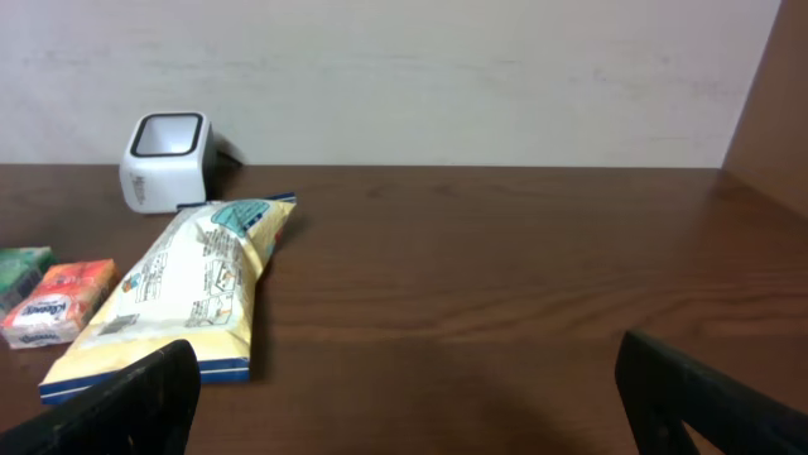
Prompt: Am I closer to the green packet located at (27, 263) or to the white printed packet located at (183, 296)?
Response: The white printed packet

